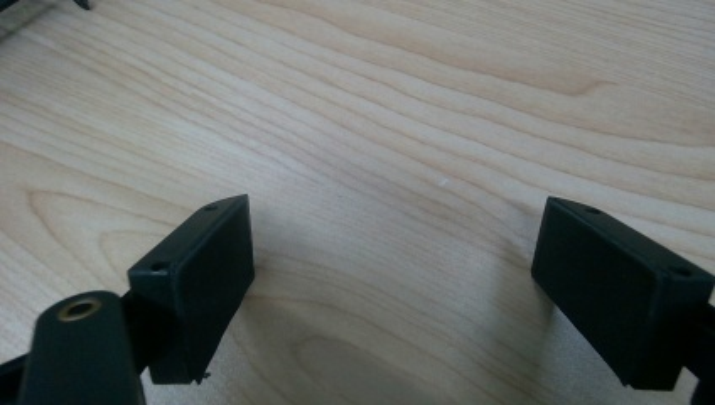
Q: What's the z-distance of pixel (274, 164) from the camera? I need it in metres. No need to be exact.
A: Estimated at 0.12m.
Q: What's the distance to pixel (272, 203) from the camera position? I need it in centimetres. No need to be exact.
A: About 12cm from the camera.
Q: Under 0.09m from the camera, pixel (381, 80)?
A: no
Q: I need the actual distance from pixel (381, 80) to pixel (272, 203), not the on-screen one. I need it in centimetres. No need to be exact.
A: I'd say 6cm.
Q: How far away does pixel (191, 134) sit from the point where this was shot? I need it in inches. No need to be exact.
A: Looks like 5in.
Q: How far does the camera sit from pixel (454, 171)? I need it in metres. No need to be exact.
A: 0.12m, roughly.
